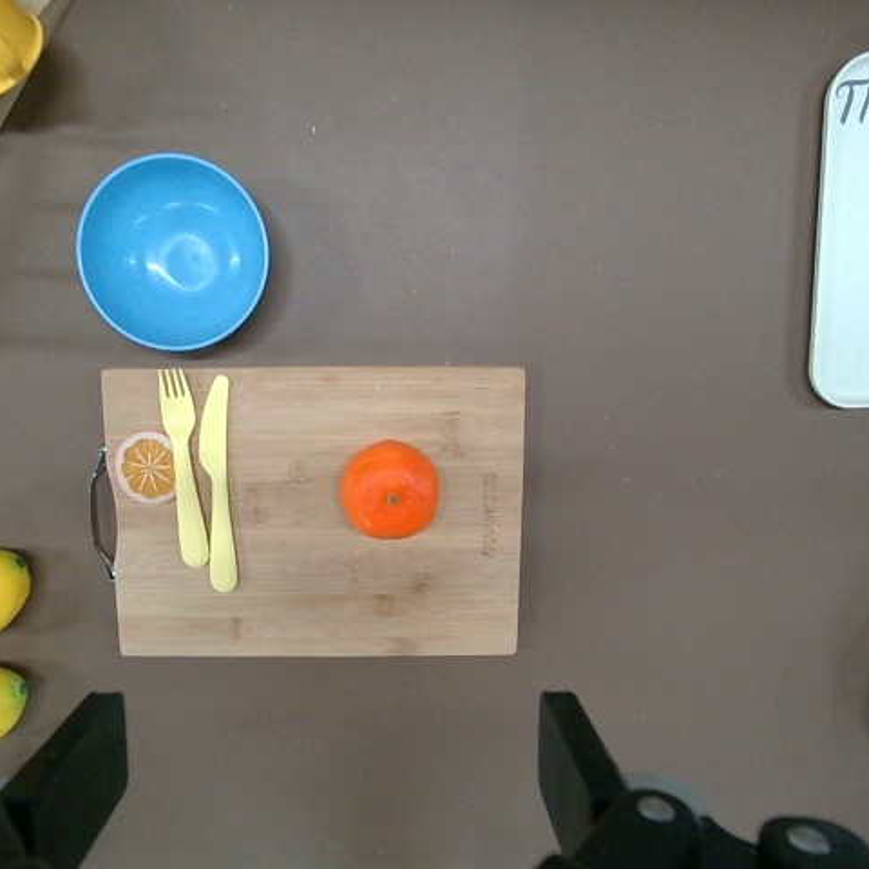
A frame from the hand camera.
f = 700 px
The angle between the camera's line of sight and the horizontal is 80°.
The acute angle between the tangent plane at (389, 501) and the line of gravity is 84°.
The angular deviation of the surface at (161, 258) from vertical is 73°.
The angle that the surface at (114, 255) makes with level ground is 49°.
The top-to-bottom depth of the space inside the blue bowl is 4 centimeters.
